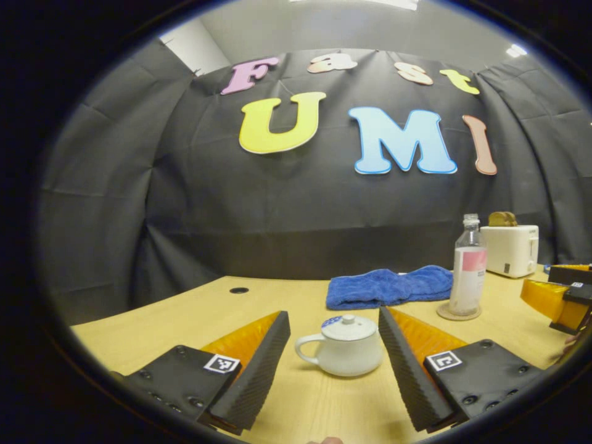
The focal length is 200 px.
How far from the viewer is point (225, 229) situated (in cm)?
70.5

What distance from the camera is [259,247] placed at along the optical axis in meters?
0.68

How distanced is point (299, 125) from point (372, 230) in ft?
1.73

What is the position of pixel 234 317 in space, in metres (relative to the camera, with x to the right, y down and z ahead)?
(-0.141, 0.229, 0.365)

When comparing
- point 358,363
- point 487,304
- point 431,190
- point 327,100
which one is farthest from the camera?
point 327,100

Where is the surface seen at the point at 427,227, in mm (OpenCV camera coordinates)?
(456, 19, 582)

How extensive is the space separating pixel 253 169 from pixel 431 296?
0.72 m

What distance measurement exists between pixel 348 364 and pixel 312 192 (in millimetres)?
574

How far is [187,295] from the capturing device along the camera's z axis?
0.48m

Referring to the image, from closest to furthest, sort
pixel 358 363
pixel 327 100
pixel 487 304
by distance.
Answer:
1. pixel 358 363
2. pixel 487 304
3. pixel 327 100

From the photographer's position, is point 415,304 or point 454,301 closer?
point 454,301

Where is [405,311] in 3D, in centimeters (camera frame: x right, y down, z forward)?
(22.3, 21.7, 32.9)

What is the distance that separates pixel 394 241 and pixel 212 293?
0.61 metres

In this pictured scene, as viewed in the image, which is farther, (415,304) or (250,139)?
(250,139)

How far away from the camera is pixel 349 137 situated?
645 millimetres

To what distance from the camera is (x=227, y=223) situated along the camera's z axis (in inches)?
27.68

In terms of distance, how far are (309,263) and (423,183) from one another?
52.5 cm

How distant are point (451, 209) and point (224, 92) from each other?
1.24 m

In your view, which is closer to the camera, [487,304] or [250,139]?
[487,304]

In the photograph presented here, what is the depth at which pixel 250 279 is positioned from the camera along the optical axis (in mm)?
689

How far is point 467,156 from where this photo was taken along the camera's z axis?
0.54 metres

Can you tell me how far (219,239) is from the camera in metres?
0.71

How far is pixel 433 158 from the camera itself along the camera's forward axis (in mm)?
572
